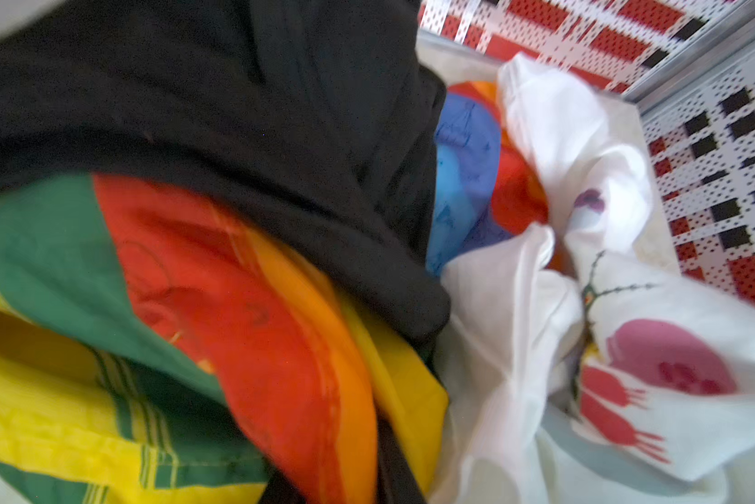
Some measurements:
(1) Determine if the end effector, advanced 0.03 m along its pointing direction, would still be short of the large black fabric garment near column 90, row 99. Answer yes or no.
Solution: no
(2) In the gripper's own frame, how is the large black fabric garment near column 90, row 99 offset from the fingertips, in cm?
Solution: 5.7 left, 8.8 up, 1.7 forward
